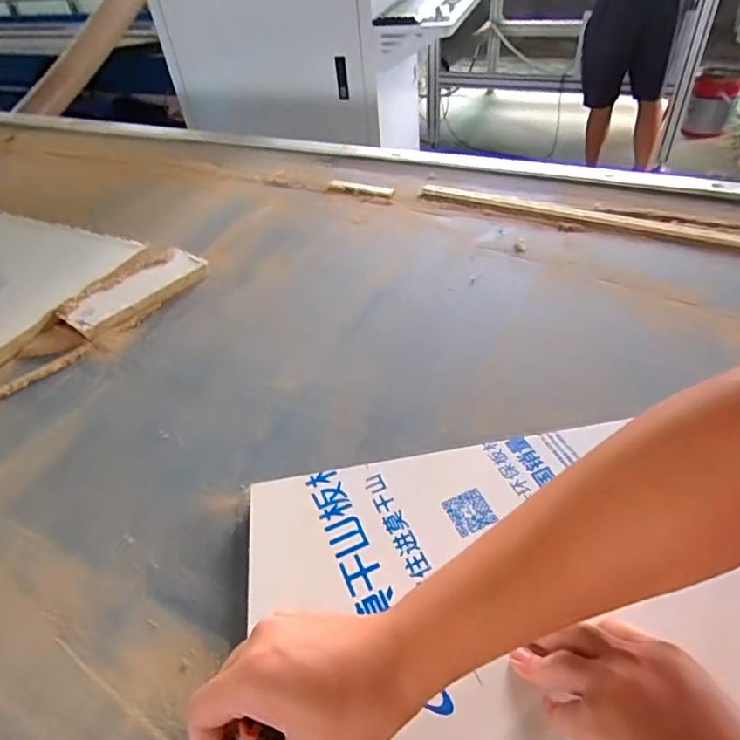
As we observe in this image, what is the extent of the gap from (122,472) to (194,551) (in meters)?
0.123

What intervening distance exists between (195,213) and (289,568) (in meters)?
0.731

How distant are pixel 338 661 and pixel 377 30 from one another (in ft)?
5.915

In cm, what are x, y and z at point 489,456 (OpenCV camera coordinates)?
(10.4, 7.6, 45.2)

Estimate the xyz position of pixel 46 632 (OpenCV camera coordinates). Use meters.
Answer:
(-0.240, 0.195, 0.386)

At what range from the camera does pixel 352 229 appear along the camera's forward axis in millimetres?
810

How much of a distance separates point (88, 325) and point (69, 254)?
0.218 metres

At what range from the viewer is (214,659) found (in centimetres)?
37.0

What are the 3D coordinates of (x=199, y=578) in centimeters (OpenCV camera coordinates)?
(-13.5, 16.4, 41.0)

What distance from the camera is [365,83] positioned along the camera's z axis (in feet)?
5.732

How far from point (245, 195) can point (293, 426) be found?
1.921 feet

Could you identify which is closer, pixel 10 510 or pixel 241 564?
pixel 241 564

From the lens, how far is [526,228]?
2.534ft

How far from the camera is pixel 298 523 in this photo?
0.422 m

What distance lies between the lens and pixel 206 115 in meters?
2.059

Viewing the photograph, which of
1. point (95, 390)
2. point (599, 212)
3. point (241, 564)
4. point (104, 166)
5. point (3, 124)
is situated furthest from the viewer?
point (3, 124)

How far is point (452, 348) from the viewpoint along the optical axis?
1.937 feet

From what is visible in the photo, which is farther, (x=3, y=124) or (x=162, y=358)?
(x=3, y=124)

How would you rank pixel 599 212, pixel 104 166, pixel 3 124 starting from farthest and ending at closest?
pixel 3 124, pixel 104 166, pixel 599 212

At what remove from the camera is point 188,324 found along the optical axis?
651 millimetres

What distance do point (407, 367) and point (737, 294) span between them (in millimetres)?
406

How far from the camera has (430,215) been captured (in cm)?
83.8

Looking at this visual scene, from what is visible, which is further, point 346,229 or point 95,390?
point 346,229
